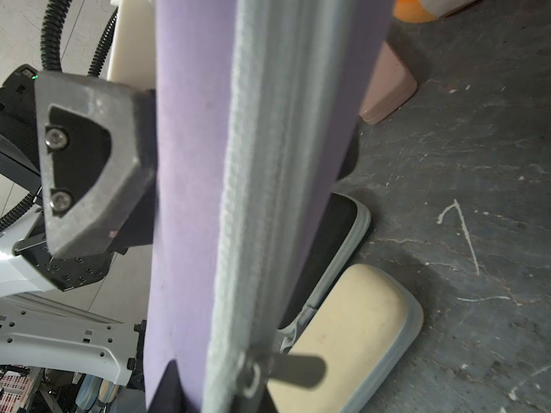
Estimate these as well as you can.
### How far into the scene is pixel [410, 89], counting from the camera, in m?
Maybe 0.398 meters.

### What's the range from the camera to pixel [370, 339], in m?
It's 0.264 meters away.

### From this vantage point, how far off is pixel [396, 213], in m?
Somewhere near 0.352 meters.

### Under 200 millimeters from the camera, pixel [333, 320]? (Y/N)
N

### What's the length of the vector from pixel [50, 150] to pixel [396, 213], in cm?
My estimate is 33.5 centimeters.

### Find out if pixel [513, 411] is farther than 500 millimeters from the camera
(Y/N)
N

